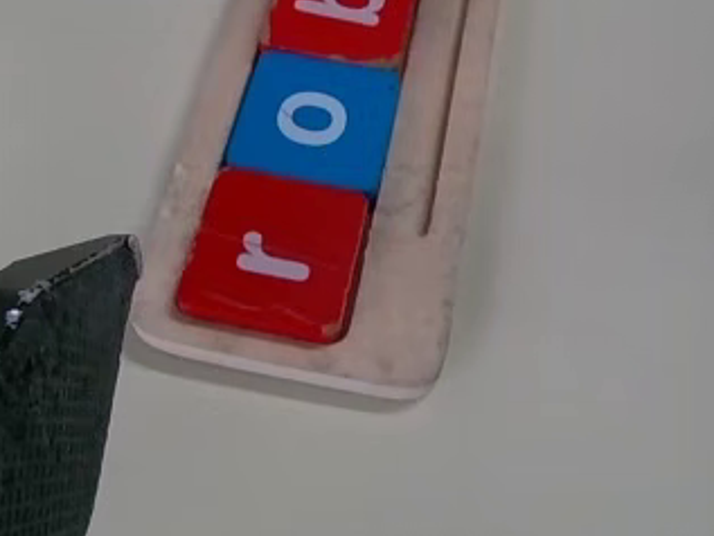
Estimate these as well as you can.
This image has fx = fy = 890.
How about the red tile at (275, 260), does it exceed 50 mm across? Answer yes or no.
No
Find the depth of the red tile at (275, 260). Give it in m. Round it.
0.17 m
